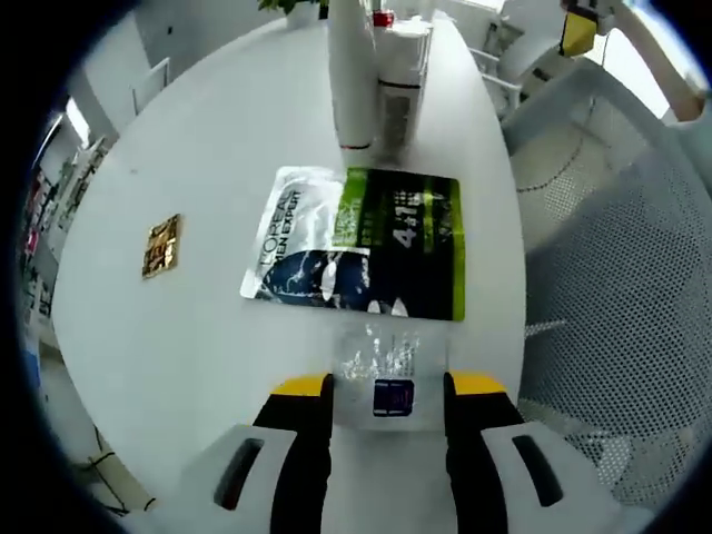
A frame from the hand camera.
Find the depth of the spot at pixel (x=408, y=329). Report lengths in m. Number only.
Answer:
0.147
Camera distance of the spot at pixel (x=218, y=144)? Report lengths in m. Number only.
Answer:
0.209
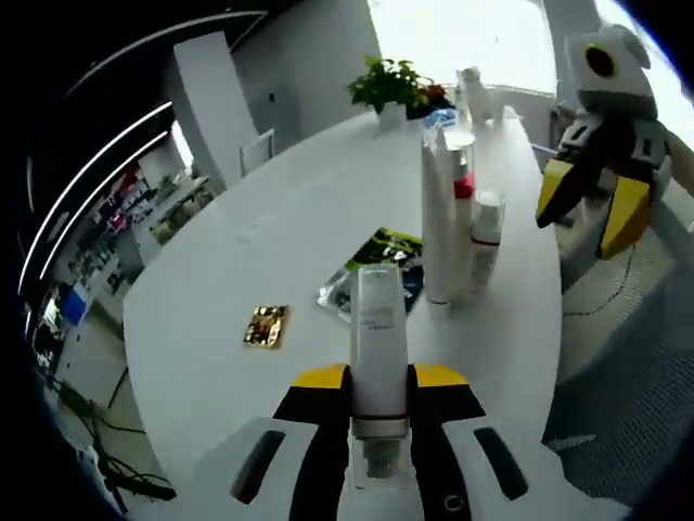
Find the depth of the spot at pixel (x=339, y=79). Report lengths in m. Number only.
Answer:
1.863
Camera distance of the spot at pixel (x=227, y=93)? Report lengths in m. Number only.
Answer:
1.630
